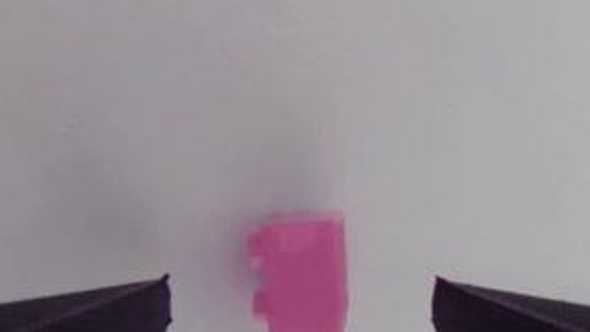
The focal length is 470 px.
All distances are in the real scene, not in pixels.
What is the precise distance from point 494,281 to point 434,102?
0.082 m

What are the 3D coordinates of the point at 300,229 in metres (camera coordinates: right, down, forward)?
(0.001, 0.016, 0.113)

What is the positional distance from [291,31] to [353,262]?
0.080 m

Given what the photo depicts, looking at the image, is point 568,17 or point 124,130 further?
point 568,17

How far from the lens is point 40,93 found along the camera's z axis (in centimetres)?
11.7

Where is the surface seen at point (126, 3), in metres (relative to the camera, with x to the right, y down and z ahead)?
(-0.050, -0.049, 0.128)

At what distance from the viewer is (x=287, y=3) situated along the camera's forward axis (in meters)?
0.150

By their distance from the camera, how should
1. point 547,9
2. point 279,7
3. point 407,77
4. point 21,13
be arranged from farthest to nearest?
1. point 547,9
2. point 407,77
3. point 279,7
4. point 21,13

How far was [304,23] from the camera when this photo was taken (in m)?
0.153

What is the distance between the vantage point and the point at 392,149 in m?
0.166

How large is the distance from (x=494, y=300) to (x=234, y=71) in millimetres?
100

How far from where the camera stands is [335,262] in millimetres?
114

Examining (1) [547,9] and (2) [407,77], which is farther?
(1) [547,9]

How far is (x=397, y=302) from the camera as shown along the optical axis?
16.4cm

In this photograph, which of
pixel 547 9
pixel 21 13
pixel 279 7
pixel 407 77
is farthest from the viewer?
pixel 547 9

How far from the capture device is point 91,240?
0.401 ft

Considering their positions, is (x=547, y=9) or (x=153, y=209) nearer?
(x=153, y=209)

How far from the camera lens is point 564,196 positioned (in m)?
0.211

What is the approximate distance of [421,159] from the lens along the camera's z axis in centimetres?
17.1

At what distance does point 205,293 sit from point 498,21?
17.0 centimetres

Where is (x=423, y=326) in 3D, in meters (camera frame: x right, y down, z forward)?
(0.050, 0.062, 0.169)

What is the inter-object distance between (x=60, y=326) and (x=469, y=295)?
7.5cm

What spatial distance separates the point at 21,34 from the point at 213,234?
3.26 inches
